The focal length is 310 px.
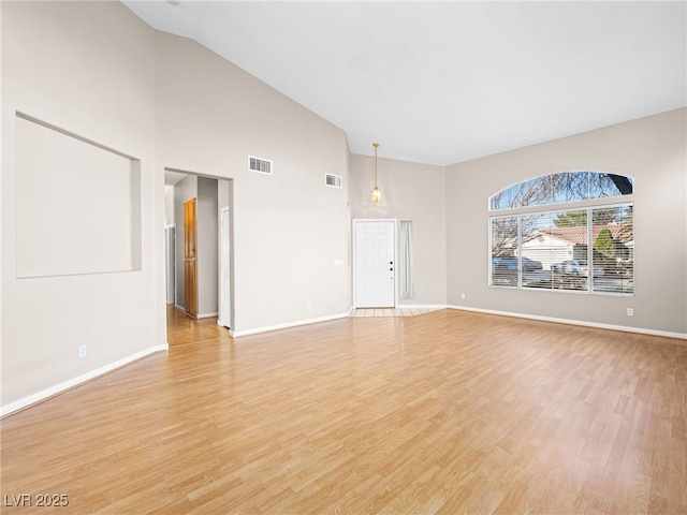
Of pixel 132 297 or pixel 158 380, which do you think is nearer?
pixel 158 380

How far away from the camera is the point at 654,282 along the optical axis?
4.89 metres

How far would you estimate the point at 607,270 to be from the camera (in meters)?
5.40

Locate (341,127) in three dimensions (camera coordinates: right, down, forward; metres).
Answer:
(-0.03, -2.64, 6.29)

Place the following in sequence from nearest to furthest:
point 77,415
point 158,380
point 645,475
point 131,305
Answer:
point 645,475
point 77,415
point 158,380
point 131,305

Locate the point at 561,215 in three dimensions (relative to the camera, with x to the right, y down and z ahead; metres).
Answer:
(4.18, -0.81, 5.94)

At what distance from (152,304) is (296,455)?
3.15 meters

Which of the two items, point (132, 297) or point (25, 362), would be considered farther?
point (132, 297)

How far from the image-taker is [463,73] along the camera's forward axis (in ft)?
13.7

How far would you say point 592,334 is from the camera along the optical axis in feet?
16.5

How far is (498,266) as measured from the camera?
6855mm

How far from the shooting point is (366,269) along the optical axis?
24.6 ft

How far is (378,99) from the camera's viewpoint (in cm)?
510

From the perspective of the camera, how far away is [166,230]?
888 centimetres

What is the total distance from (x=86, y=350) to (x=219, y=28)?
419 cm

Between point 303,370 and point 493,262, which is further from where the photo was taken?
point 493,262

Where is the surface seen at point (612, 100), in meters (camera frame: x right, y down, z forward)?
(3.94, -2.30, 4.55)

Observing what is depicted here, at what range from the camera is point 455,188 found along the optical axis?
24.8ft

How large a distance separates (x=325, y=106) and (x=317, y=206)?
1792 millimetres

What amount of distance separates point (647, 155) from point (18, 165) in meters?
8.05

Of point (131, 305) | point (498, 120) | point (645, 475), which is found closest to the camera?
point (645, 475)

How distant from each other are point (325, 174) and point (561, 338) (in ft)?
16.1

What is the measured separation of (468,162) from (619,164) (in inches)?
110
